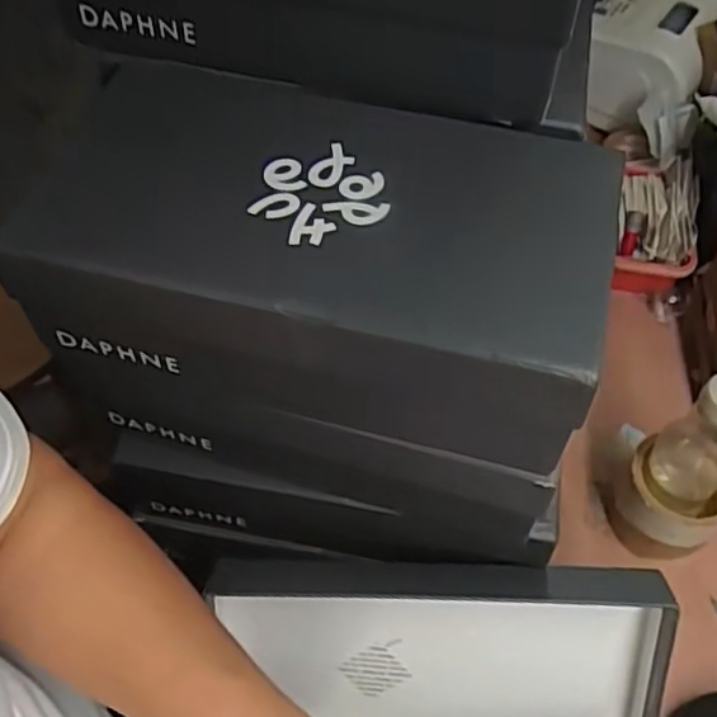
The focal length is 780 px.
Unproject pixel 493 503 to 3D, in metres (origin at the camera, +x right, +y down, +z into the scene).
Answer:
(0.075, 0.081, 0.437)

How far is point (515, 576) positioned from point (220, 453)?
0.712ft

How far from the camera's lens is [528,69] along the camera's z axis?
0.42 metres

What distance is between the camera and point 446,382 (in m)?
0.37

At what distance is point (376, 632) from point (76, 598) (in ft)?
0.84

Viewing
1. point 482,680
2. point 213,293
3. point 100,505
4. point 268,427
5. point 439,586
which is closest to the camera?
point 213,293

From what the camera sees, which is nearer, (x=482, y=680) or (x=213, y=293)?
(x=213, y=293)

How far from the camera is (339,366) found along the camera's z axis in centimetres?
37.7

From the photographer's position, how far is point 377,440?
1.405ft

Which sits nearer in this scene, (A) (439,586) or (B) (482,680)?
(A) (439,586)

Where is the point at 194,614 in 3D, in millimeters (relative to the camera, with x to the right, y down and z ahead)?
(-77, 121, 367)

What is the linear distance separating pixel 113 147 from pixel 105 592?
0.25 m

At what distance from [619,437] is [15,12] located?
61.8 centimetres

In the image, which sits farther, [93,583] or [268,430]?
[268,430]

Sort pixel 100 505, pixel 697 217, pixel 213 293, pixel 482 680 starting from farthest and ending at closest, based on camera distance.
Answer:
pixel 697 217 → pixel 482 680 → pixel 100 505 → pixel 213 293

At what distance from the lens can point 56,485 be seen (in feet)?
1.26

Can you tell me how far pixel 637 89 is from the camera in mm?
930

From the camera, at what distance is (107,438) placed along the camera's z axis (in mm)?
516

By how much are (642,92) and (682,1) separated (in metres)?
0.14

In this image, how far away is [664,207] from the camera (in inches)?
34.08

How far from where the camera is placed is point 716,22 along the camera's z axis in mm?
957

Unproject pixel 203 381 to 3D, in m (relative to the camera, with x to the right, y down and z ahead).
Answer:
(-0.085, 0.013, 0.427)

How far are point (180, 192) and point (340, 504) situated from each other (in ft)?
0.73
